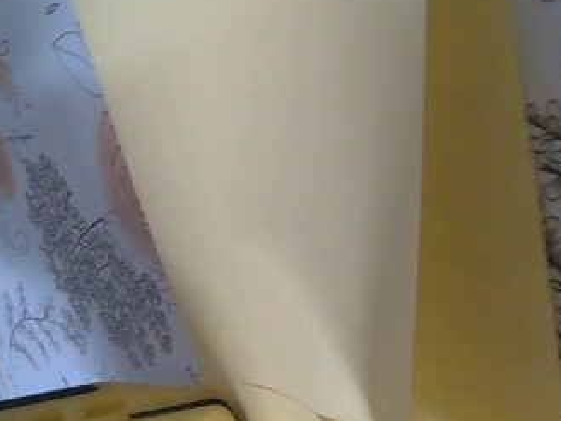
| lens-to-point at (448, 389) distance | 9.9 cm. |
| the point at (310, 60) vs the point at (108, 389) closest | The point at (310, 60). |
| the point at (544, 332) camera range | 8.3 cm. |
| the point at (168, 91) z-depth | 13.2 cm. |
